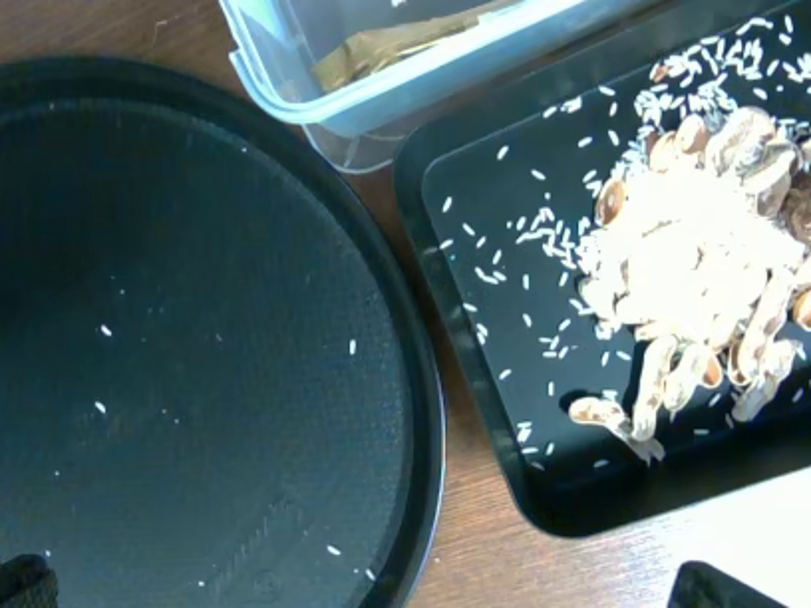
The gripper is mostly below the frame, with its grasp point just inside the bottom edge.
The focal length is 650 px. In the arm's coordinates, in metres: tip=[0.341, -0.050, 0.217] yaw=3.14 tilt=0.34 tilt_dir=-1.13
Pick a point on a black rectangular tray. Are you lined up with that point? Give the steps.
Black rectangular tray: at (577, 497)
Where the gripper would land: (427, 374)
Gap right in the image ≈ 0.070 m
Gap up in the image ≈ -0.057 m
Image right, in the arm's axes = (cos(yaw), sin(yaw)) = (cos(3.14), sin(3.14)) = (-1.000, 0.002)
Image up, in the arm's axes = (-sin(yaw), cos(yaw)) = (-0.002, -1.000)
Move = gap right × image right + gap up × image up = 0.070 × (-1.000, 0.002) + (-0.057) × (-0.002, -1.000) = (-0.070, 0.057) m
Goal = tip + move = (0.341, -0.050) + (-0.070, 0.057) = (0.271, 0.007) m
Length of the move = √((-0.070)² + 0.057²) = 0.090 m
Lined up (within 0.02 m)? 0.090 ≥ 0.02, so no
